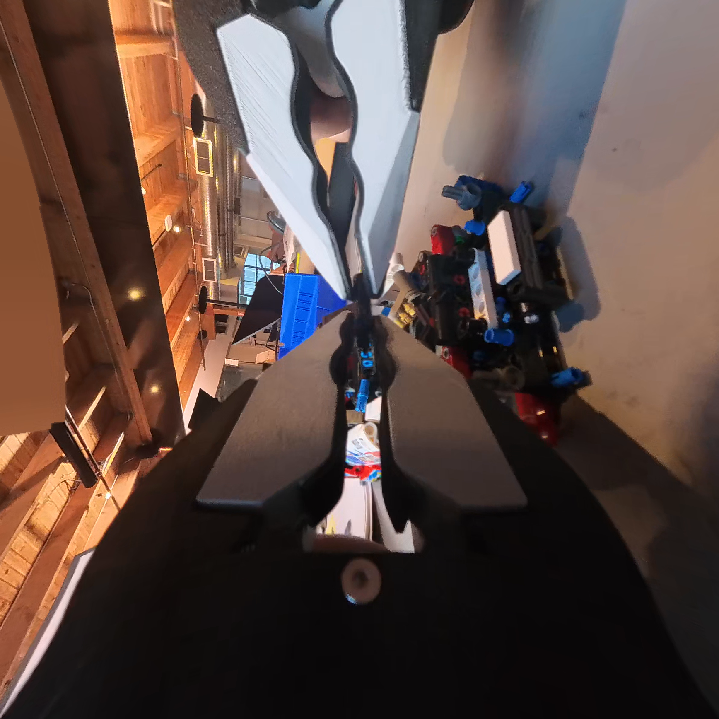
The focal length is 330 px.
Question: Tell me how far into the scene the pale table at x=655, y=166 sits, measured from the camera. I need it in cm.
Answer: Depth: 8.7 cm.

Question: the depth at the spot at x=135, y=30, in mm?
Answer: 4833 mm or so.

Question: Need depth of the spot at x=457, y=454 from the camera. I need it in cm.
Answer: 7.4 cm from the camera.

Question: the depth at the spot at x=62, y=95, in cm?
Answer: About 299.9 cm.

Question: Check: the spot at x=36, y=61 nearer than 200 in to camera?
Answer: Yes

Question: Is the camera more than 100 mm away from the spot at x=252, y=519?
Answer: No

